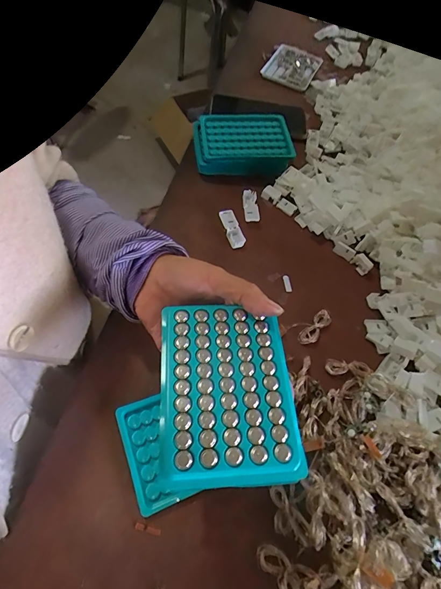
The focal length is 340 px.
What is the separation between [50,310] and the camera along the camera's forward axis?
0.30 metres

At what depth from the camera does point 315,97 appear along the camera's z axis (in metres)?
0.67

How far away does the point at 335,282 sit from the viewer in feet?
1.48

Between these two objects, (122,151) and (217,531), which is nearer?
(217,531)

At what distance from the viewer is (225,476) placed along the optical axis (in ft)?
0.69

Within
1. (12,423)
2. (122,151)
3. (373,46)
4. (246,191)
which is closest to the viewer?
(12,423)

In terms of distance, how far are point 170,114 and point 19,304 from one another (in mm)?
1735

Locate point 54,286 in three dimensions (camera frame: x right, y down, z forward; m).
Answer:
(-0.147, -0.007, 0.300)

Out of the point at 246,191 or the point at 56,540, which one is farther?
the point at 246,191

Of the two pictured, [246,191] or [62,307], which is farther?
[246,191]

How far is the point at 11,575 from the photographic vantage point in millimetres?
272

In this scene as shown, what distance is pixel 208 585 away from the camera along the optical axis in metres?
0.28

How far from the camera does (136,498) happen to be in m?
0.30

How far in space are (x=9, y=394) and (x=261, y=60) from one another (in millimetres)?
781

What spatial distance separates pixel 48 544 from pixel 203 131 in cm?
53.3

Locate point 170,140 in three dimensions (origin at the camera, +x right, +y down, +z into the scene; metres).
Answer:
(-0.242, -0.748, 1.648)

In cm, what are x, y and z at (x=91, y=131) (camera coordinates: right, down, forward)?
(-72.3, -91.3, 190.0)

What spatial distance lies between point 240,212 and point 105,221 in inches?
8.06

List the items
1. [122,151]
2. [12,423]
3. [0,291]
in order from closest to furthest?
[0,291], [12,423], [122,151]

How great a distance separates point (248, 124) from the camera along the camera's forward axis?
550 millimetres

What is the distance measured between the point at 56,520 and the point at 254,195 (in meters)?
0.44

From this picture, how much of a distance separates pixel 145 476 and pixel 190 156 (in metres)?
0.45

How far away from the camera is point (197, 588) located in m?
0.28
